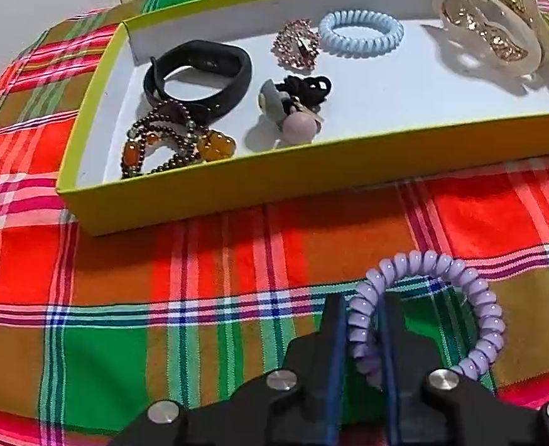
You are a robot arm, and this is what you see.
Distance of the spot at pixel <172, 338> from camera < 200 mm?
=> yes
From this vantage point, how far off is the spot at pixel <100, 247>, in mm?
=> about 168 mm
Tell me the distance from the viewpoint to the spot at pixel <53, 10>. (Unit: mm)
=> about 758 mm
Judging by depth only, is the spot at pixel <505, 375> nearer to the viewer than the spot at pixel <372, 229>?
=> yes
is the spot at pixel <88, 313> closer than 70 mm to the camera
=> no
Estimate the distance between the camera and the spot at pixel <353, 340>. (Unit: mm)
=> about 112 mm
Using depth, how far is the spot at pixel <372, 229> from the spot at pixel <353, 340>, in mm?
=> about 55 mm
